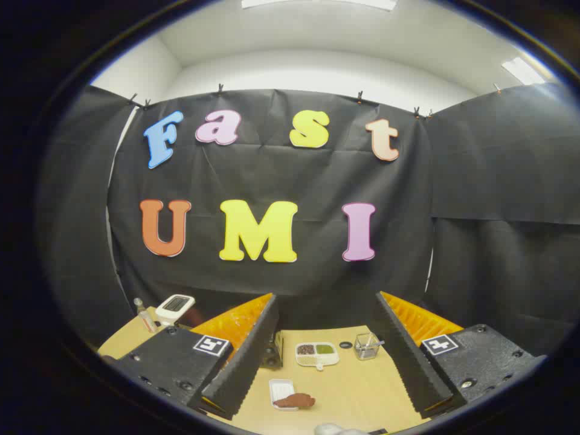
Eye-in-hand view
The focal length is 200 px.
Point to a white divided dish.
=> (317, 356)
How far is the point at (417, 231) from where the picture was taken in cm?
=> 81.0 cm
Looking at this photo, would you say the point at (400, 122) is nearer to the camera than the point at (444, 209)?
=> No
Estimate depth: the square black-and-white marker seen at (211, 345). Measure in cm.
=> 6.6 cm
